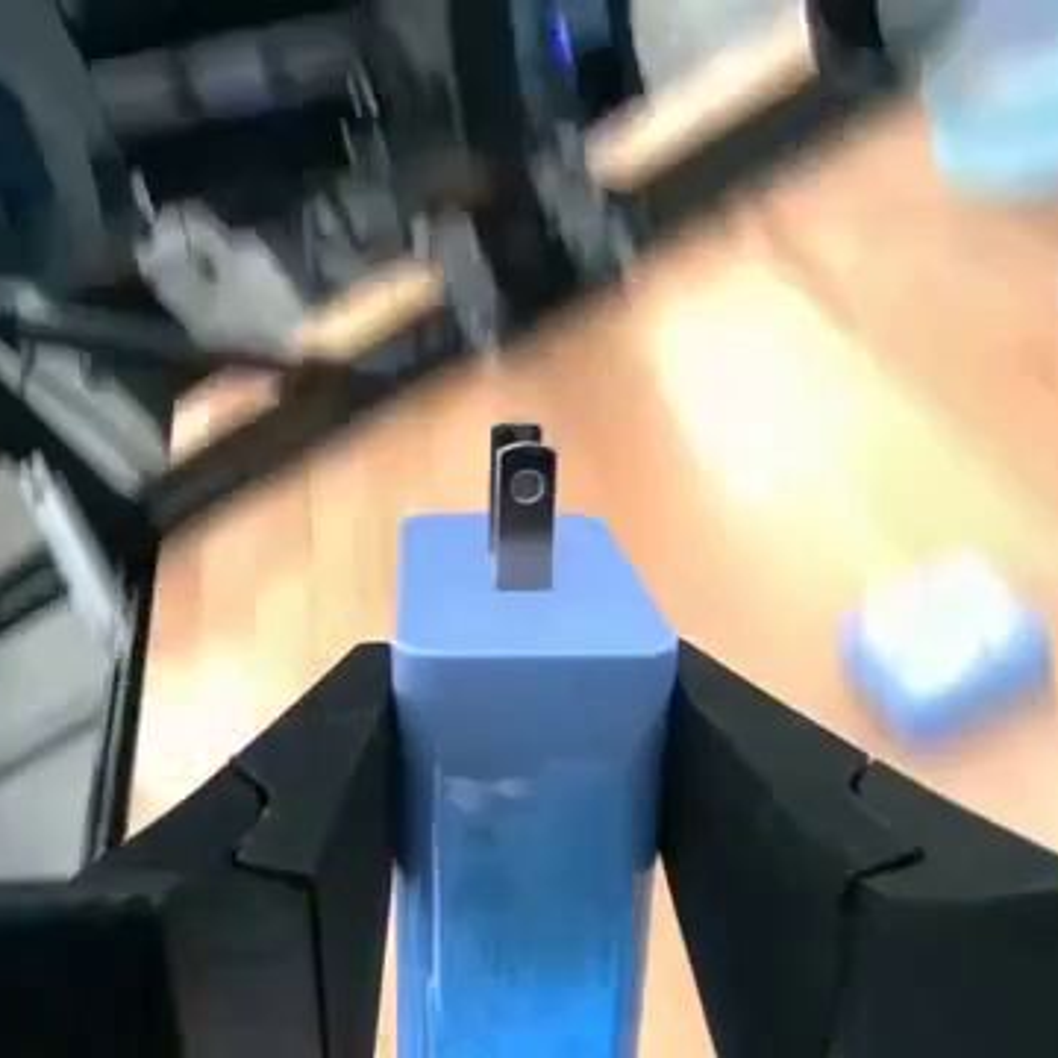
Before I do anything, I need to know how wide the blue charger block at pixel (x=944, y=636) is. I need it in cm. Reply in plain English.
Measured across, the blue charger block at pixel (x=944, y=636) comes to 6.0 centimeters.

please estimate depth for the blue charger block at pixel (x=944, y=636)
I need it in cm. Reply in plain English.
The camera's distance to the blue charger block at pixel (x=944, y=636) comes out to 33.2 centimeters.

